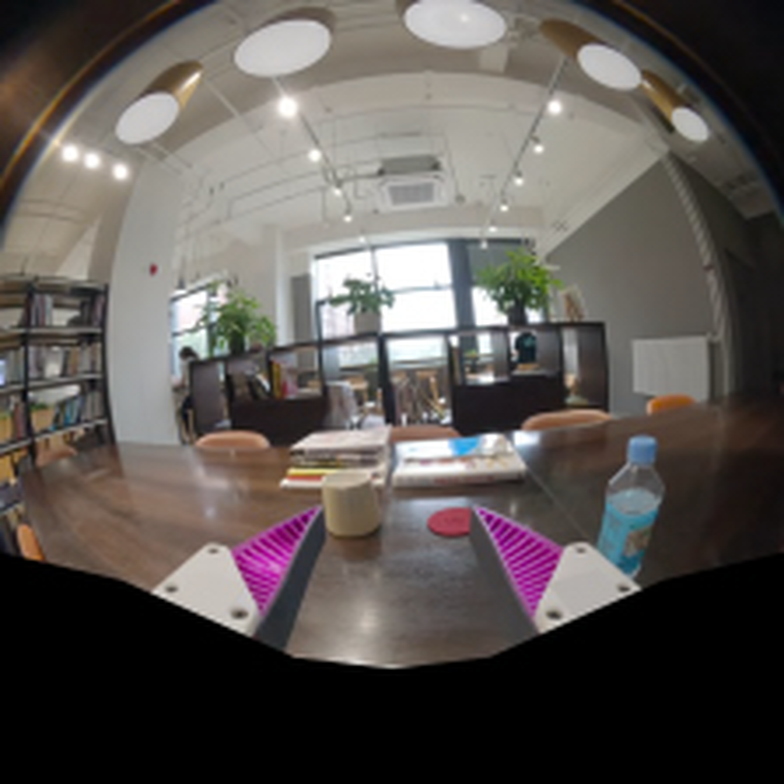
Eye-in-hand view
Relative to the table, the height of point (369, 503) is 52 millimeters.
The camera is 256 millimeters above the table.
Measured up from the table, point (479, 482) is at 0 millimeters.
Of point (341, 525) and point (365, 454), point (341, 525) is lower.
